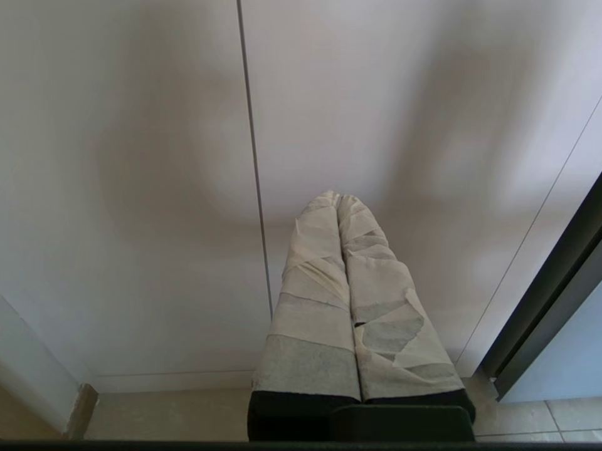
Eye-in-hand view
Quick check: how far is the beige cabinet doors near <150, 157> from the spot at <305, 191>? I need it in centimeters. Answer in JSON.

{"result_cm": 22.3}

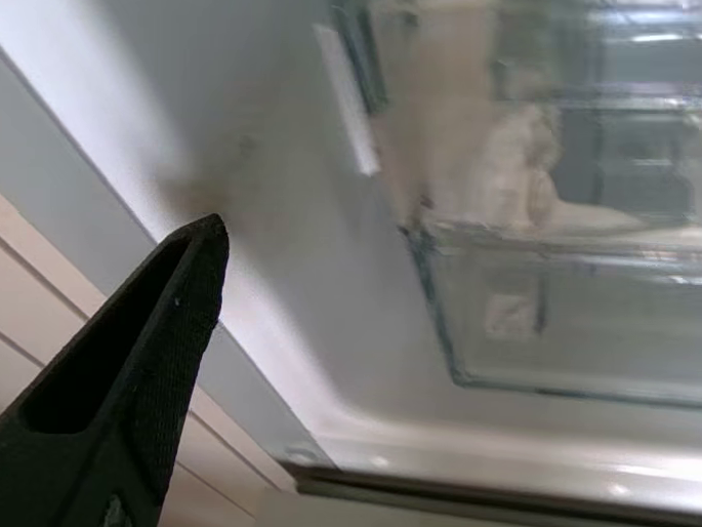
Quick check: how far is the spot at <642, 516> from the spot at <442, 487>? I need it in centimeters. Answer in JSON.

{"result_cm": 7.2}

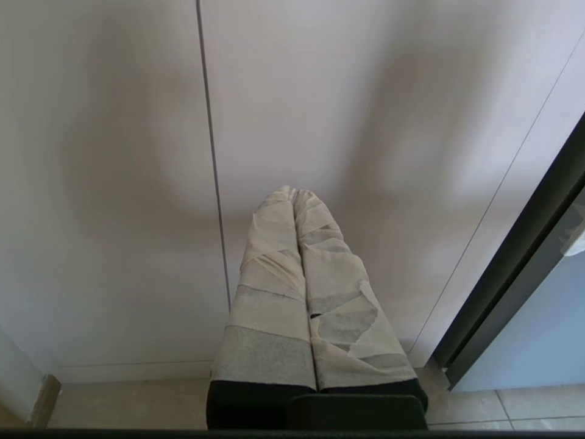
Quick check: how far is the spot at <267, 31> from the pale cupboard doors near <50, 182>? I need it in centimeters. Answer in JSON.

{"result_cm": 37.4}

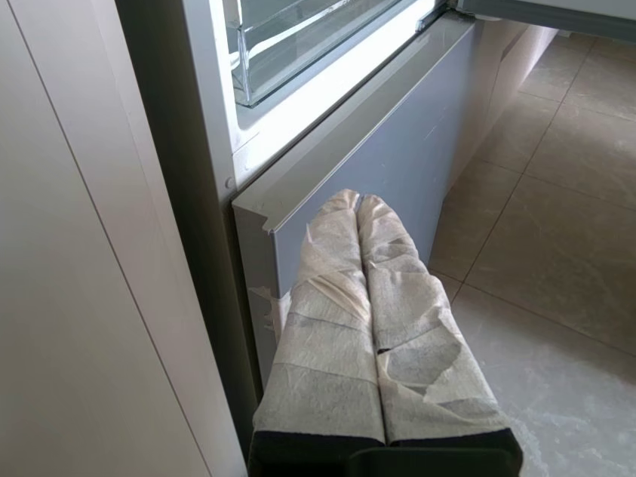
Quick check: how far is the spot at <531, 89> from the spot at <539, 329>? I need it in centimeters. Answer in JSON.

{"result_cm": 127.3}

